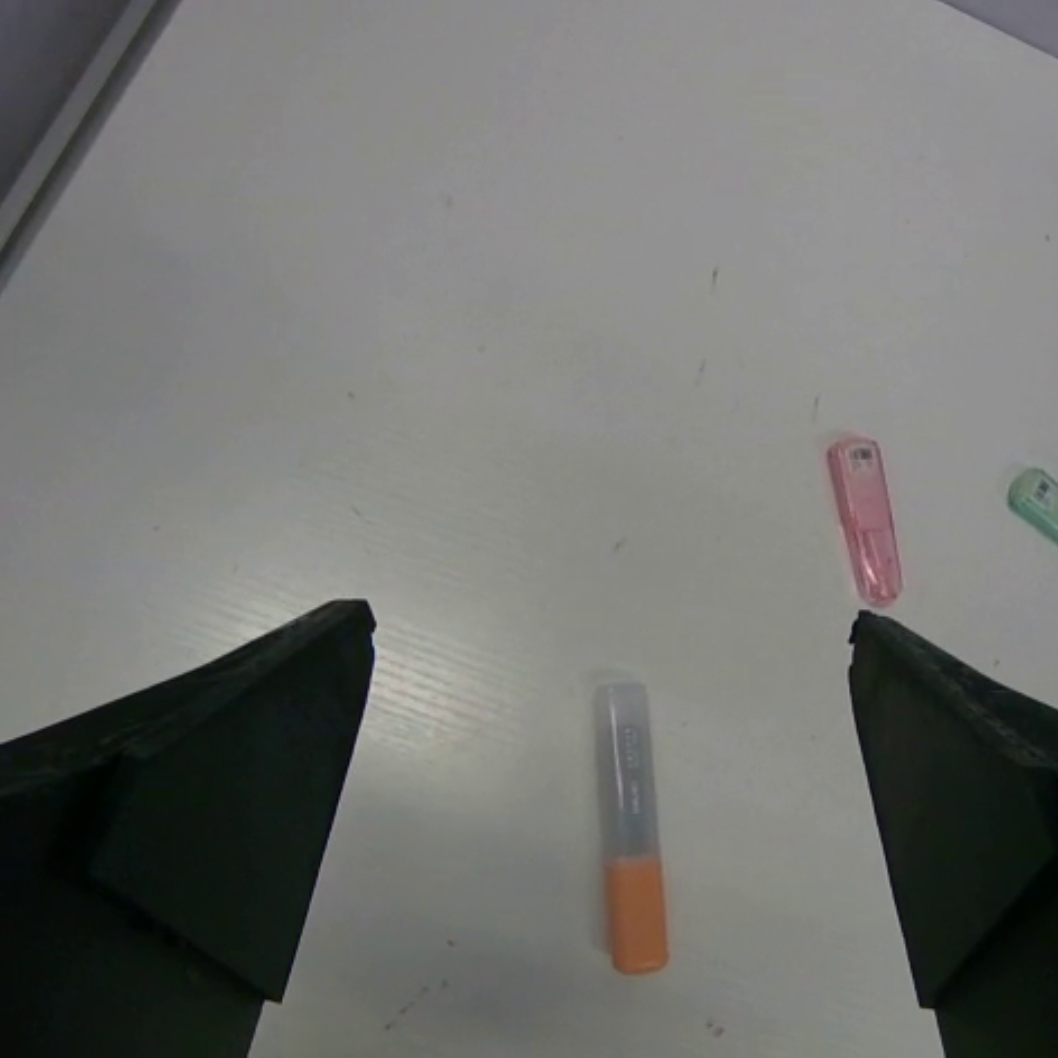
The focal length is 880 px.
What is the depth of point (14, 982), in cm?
6.9
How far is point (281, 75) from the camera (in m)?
0.430
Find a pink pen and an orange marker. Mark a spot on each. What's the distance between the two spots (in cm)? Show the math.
Pink pen: at (857, 474), depth ~ 44.3 cm
Orange marker: at (633, 843), depth ~ 37.6 cm
Difference across the image ~ 19.7 cm
Depth difference = 44.3 - 37.6 = 6.7 cm
Total distance = sqrt(difference across the image**2 + depth difference**2) = sqrt(19.7**2 + 6.7**2) = 20.8 cm
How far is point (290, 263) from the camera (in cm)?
40.6
